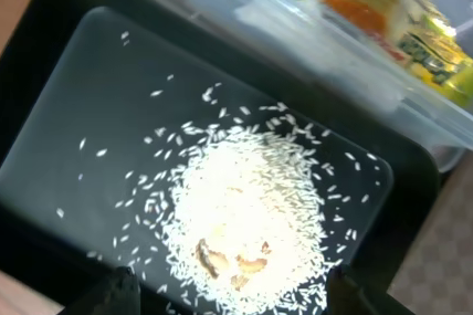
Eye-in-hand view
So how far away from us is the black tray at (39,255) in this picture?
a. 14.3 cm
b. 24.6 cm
b.

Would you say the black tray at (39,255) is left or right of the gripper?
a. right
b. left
b.

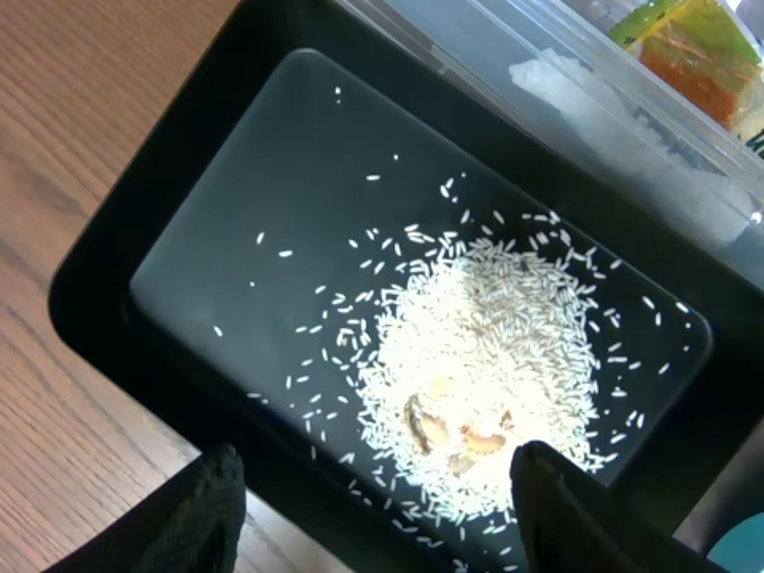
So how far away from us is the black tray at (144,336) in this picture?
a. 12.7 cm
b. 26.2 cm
b.

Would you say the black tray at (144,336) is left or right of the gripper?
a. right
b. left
b.

